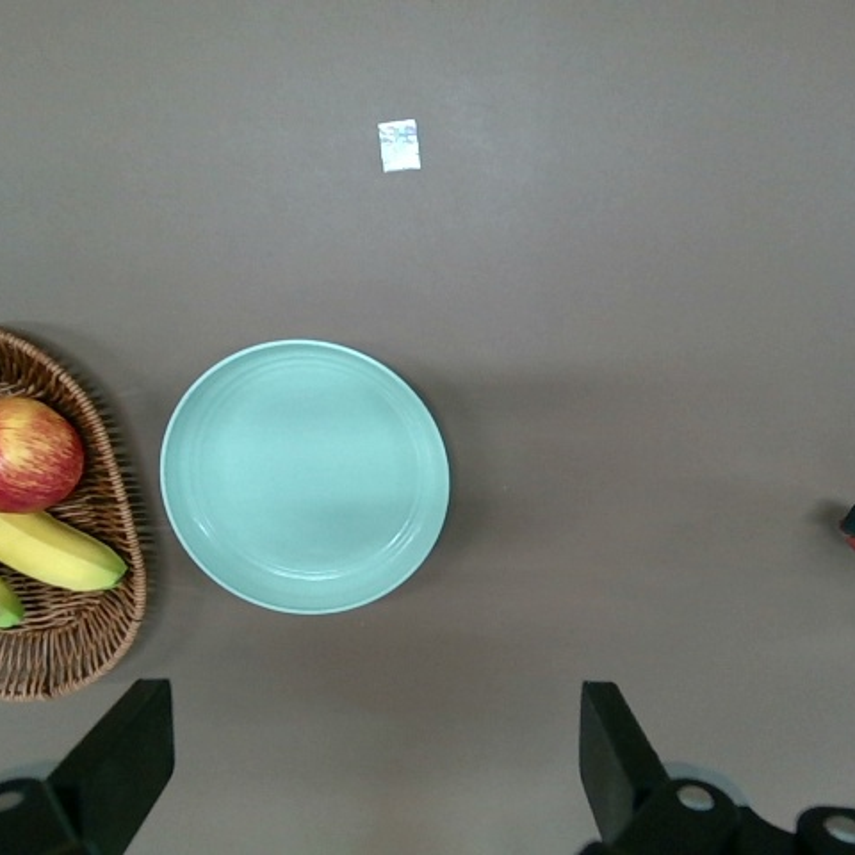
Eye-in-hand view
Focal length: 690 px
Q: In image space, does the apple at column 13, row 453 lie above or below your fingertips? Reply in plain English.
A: The apple at column 13, row 453 appears above the fingertips in the photo.
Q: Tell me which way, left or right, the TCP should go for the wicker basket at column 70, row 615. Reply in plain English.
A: The wicker basket at column 70, row 615 is positioned to the gripper's left.
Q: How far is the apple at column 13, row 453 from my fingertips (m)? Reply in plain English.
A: The gap from the gripper tips to the apple at column 13, row 453 is around 0.354m.
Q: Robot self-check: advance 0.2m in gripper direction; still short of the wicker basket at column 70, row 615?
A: yes
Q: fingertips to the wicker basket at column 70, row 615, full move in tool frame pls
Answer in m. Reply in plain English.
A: The hand-frame displacement from the fingertips to the wicker basket at column 70, row 615 is 0.257m left, 0.105m down and 0.347m forward.
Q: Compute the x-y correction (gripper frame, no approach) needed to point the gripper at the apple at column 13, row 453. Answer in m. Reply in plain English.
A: The alignment correction needed for the apple at column 13, row 453 in gripper coordinates is 0.241m left and 0.029m up.
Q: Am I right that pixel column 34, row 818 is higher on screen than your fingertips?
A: No.
